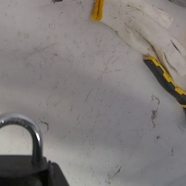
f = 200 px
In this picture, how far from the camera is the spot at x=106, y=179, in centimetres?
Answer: ~32.7 centimetres
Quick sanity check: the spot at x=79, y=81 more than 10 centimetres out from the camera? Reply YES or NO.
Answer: YES
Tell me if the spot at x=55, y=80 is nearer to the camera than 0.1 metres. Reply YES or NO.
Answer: NO
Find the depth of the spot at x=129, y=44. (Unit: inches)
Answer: ~13.8 inches
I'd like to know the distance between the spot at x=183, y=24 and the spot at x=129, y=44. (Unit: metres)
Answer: ~0.156 metres
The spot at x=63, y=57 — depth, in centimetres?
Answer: ~26.8 centimetres
